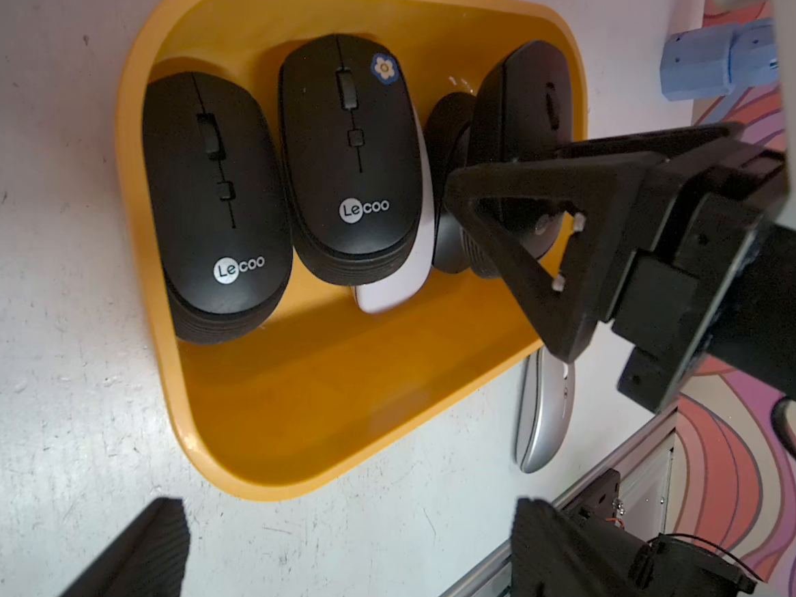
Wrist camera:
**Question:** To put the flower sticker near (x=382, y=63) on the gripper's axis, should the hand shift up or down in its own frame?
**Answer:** Up.

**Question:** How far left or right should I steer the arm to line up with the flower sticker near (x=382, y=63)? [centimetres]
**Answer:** Right by 1.5 centimetres.

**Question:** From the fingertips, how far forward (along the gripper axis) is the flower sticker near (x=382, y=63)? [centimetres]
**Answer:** ~13.8 centimetres.

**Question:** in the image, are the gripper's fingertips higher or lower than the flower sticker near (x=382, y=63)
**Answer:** Lower.

